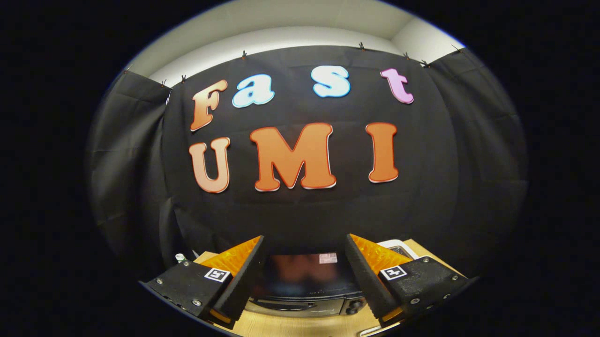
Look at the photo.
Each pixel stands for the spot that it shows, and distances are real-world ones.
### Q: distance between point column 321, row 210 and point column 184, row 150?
About 83.6 centimeters

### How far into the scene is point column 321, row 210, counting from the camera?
About 64.7 centimeters

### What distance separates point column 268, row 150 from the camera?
About 62.5 centimeters

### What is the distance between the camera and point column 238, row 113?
About 61.9 centimeters

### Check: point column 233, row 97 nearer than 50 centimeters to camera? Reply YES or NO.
NO

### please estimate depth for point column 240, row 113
About 61.9 centimeters

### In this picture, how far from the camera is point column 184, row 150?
About 67.2 centimeters

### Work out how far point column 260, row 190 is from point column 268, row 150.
About 20.6 centimeters

